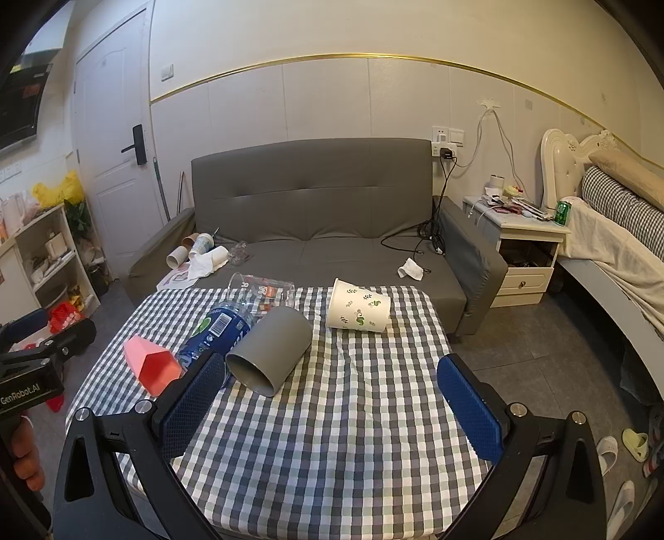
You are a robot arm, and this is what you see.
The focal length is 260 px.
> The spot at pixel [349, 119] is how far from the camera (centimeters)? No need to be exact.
102
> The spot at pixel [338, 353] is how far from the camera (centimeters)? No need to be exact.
34
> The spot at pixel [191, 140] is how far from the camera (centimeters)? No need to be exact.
106
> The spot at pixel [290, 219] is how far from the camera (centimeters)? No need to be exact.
113
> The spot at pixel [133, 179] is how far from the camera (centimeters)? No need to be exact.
117
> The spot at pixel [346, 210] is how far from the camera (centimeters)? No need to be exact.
111
